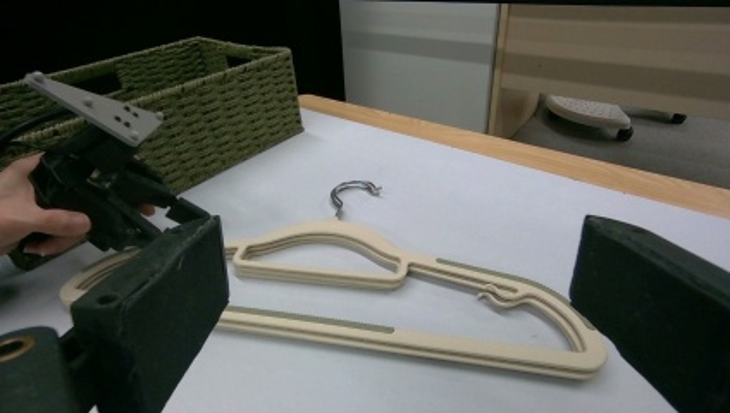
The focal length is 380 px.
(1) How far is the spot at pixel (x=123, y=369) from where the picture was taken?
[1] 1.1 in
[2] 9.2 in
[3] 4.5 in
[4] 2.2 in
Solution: [4] 2.2 in
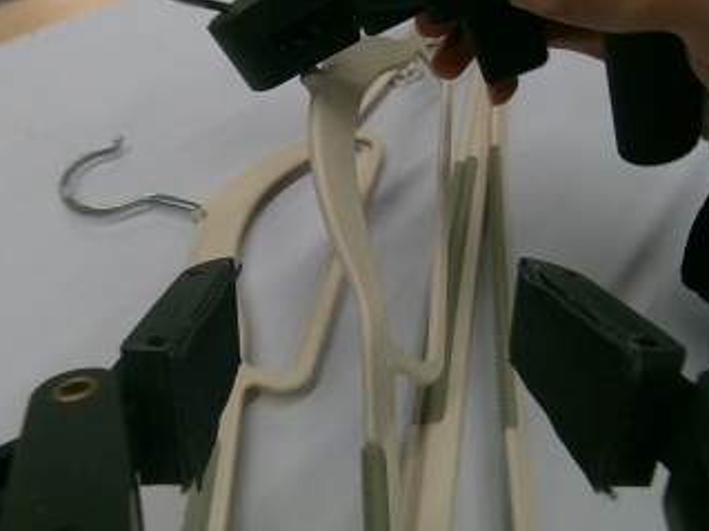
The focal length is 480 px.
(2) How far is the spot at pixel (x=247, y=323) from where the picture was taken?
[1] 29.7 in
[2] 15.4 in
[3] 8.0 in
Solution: [3] 8.0 in
